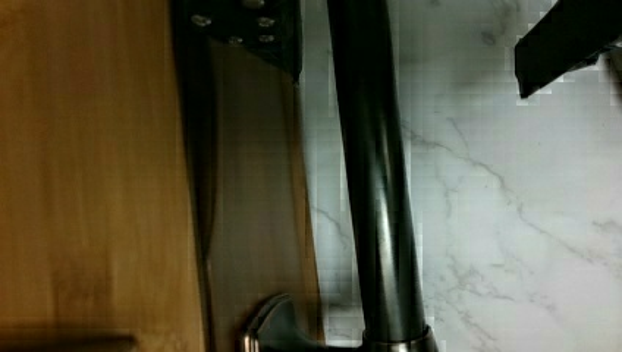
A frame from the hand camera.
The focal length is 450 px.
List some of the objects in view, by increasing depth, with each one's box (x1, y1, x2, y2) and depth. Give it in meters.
- brown wooden cabinet: [0, 0, 318, 352], 0.133 m
- black metal tube: [327, 0, 427, 342], 0.157 m

